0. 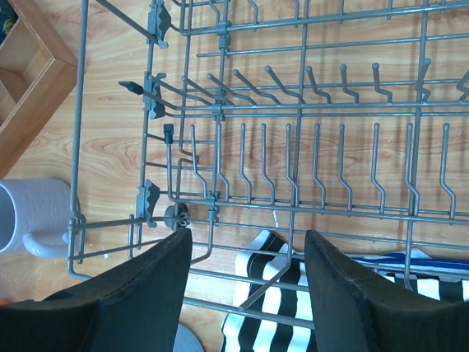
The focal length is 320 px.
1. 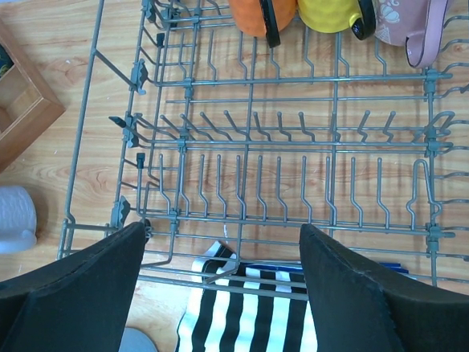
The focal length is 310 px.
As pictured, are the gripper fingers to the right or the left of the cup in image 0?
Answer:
right
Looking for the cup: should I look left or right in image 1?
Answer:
left
